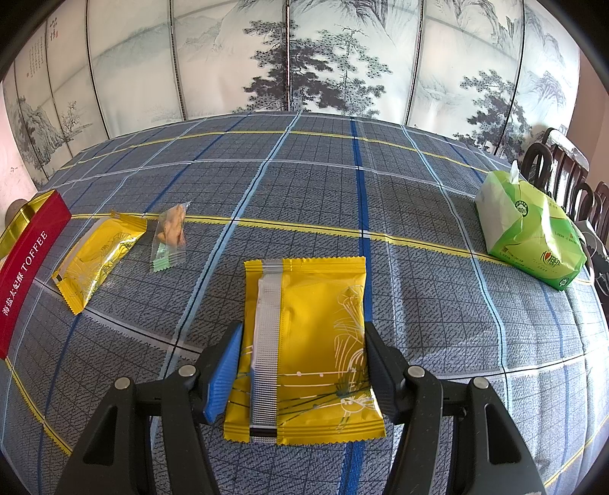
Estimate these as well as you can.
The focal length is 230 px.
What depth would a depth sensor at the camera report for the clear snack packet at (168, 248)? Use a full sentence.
The photo places the clear snack packet at (168, 248) at a depth of 15.4 cm.
